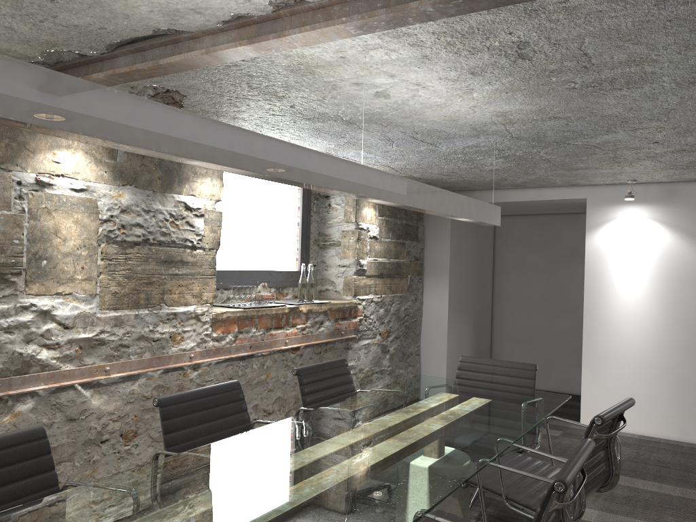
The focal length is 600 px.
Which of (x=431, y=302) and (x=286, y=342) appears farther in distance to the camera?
(x=431, y=302)

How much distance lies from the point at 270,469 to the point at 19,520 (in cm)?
72

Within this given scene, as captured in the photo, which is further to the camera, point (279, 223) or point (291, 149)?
point (279, 223)

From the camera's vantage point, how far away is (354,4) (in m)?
1.73

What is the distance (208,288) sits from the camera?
143 inches

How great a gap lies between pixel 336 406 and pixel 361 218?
2538 mm

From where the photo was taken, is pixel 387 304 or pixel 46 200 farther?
pixel 387 304

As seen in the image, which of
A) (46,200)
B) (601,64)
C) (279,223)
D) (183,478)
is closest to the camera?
(183,478)

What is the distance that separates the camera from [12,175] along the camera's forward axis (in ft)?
8.62

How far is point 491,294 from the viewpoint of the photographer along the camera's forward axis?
7209 millimetres

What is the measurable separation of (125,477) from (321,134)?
2.31 meters

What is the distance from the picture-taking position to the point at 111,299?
3.05 m

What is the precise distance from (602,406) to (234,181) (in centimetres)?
370

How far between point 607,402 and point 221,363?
348 cm

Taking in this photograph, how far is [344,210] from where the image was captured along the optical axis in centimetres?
512

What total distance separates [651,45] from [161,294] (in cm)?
259

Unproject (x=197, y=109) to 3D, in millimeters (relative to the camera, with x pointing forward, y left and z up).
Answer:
(3087, 771, 775)

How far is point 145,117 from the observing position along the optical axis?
4.41ft

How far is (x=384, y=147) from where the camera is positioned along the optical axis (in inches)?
155

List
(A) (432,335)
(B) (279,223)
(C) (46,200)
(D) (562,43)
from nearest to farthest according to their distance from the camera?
(D) (562,43) < (C) (46,200) < (B) (279,223) < (A) (432,335)

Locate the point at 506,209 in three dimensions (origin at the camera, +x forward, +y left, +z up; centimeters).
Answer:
(645, -170, 56)

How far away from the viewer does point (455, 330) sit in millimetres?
6248

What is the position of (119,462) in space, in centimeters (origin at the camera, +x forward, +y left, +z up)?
(311, 118, -104)
